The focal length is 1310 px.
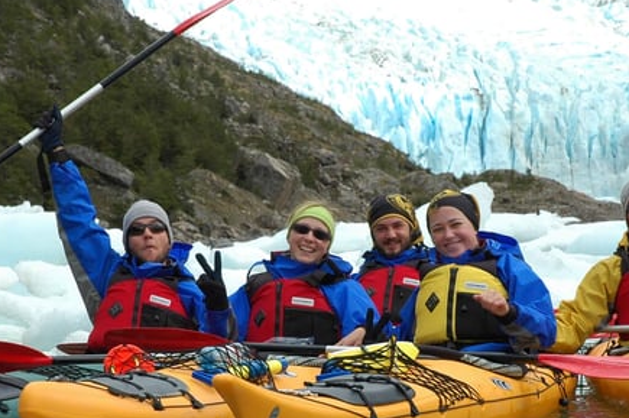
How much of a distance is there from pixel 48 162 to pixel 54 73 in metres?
14.2

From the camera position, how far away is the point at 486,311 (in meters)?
5.37

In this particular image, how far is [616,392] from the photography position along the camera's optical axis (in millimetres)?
5949

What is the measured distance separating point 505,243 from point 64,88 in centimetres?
1502

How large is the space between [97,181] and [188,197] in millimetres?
1334

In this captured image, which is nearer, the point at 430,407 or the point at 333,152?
the point at 430,407

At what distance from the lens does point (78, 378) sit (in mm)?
5222

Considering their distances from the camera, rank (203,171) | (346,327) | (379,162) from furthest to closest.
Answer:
1. (379,162)
2. (203,171)
3. (346,327)

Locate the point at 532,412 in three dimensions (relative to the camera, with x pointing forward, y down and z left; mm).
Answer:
(5411, 850, -910)

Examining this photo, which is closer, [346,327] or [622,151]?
[346,327]

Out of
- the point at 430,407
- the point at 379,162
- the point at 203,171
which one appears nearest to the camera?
the point at 430,407

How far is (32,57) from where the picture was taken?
20.1m

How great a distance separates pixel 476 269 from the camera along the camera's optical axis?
17.4ft

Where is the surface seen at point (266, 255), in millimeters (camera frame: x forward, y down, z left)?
(12370, 438, 450)

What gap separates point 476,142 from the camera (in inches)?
1127

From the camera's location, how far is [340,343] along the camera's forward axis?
531 cm

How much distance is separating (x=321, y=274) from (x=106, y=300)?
36.5 inches

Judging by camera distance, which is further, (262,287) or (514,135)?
(514,135)

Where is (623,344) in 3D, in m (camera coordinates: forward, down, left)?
(5.66, 0.59, -1.35)

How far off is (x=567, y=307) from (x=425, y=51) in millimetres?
23386

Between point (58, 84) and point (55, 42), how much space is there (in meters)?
1.42

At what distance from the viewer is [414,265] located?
6156 mm

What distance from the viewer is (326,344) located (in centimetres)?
554
